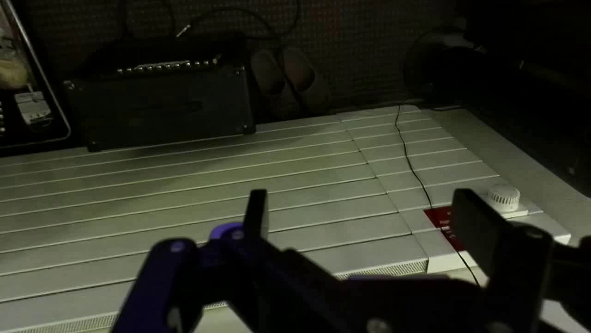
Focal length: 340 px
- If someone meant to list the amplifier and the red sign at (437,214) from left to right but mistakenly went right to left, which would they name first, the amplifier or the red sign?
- the red sign
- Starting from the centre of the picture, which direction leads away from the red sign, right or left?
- left
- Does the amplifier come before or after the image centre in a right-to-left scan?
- after
